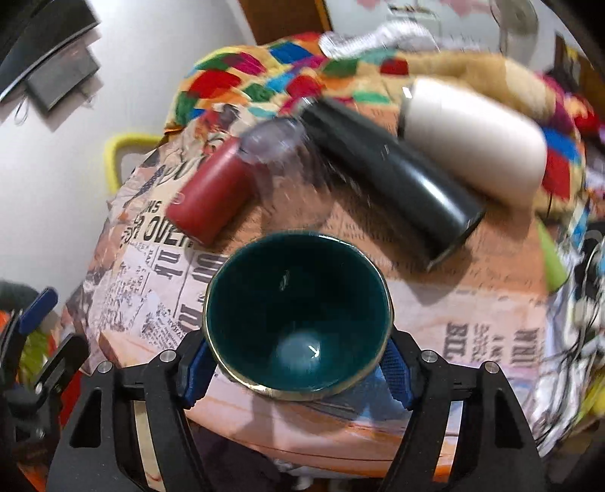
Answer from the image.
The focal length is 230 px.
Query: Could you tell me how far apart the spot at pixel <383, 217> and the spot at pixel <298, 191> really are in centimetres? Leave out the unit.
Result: 6.7
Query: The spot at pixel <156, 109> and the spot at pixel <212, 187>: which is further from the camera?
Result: spot at pixel <156, 109>
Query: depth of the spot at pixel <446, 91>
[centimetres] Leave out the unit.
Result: 12.8
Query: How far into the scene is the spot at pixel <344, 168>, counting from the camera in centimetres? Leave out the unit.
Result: 17.5
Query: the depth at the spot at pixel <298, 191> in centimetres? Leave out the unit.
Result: 17.5
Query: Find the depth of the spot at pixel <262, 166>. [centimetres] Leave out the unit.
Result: 15.3
